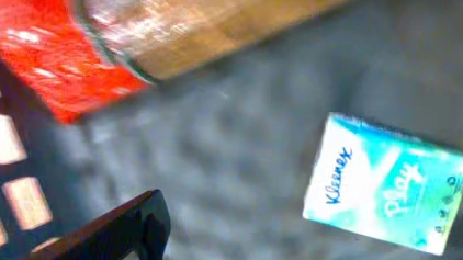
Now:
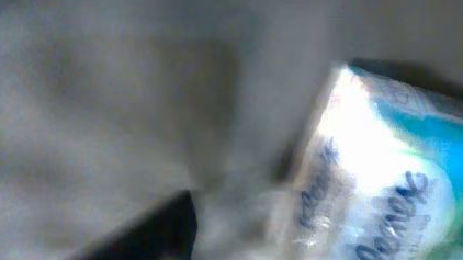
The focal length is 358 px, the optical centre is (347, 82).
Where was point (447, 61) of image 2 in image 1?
[449, 100]
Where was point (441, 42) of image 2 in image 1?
[445, 90]
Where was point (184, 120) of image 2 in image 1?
[324, 114]
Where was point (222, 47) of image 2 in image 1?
[347, 82]
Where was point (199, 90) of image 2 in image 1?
[333, 100]
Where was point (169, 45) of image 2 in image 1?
[326, 78]
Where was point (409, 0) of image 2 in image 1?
[430, 69]
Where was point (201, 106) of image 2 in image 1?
[332, 108]
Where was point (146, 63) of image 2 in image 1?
[315, 85]
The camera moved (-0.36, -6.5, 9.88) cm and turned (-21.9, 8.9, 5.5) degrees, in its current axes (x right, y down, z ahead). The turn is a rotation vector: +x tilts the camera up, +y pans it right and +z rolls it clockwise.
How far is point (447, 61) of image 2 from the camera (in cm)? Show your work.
Same point in image 1: (449, 100)
Lens distortion: small
Corrected for the turn = (449, 100) rotated by (21.9, -8.9, -5.5) degrees = (389, -48)
Parallax in y = -48 - 61 = -109 px
Pixels from centre = -48 - 82 = -130 px
Depth = (focal length × move down - pixels from centre × move ahead) / parallax = (358 × (-6.5) - (-130) × 9.88) / (-109) = (-2327 - (-1284.4)) / (-109) = -1042.6 / (-109) = 9.6 cm
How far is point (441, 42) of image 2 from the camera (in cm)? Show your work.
Same point in image 1: (445, 90)
Lens distortion: small
Corrected for the turn = (445, 90) rotated by (21.9, -8.9, -5.5) degrees = (385, -58)
Parallax in y = -58 - 42 = -100 px
Pixels from centre = -58 - 82 = -140 px
Depth = (focal length × move down - pixels from centre × move ahead) / parallax = (358 × (-6.5) - (-140) × 9.88) / (-100) = (-2327 - (-1383.2)) / (-100) = -943.8 / (-100) = 9.4 cm
